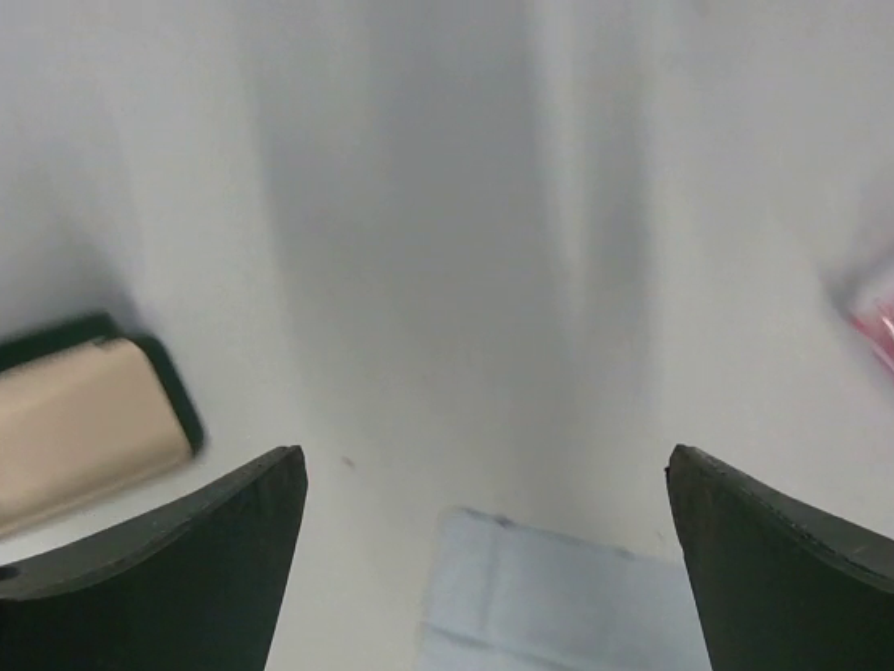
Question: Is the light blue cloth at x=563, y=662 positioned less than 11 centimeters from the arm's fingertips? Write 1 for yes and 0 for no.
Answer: 0

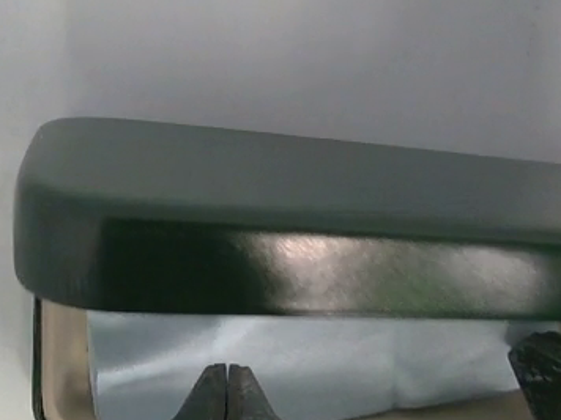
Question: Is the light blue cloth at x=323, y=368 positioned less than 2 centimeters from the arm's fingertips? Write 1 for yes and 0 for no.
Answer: 0

